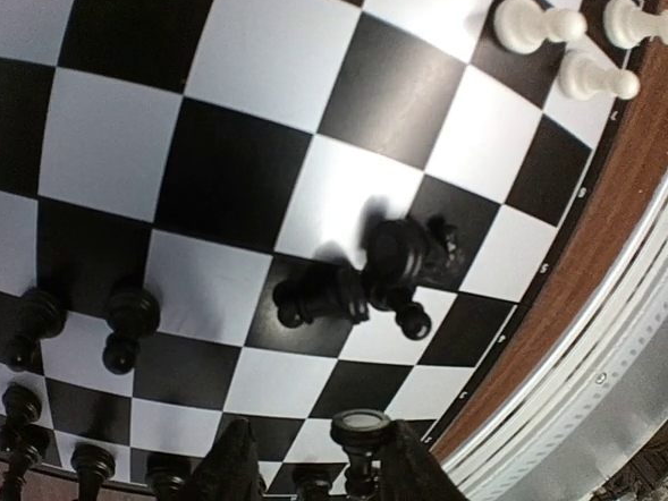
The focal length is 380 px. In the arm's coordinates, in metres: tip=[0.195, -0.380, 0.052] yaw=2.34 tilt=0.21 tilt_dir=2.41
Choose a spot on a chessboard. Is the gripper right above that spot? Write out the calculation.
Chessboard: pixel (189, 129)
Spot straight below the gripper: (301, 369)
Offset right in the picture: about -0.025 m
Offset up in the picture: about 0.076 m
Picture right, in the arm's axes = (cos(yaw), sin(yaw)) = (cos(2.34), sin(2.34)) = (-0.696, 0.718)
Picture up, in the arm's axes = (-sin(yaw), cos(yaw)) = (-0.718, -0.696)
Move = offset right * picture right + offset up * picture up = -0.025 * (-0.696, 0.718) + 0.076 * (-0.718, -0.696) = (-0.037, -0.071) m
Target = tip + move = (0.195, -0.380) + (-0.037, -0.071) = (0.158, -0.451) m
Distance to move = sqrt((-0.037)^2 + (-0.071)^2) = 0.080 m
Lined up (within 0.02 m)? 0.080 >= 0.02, so no
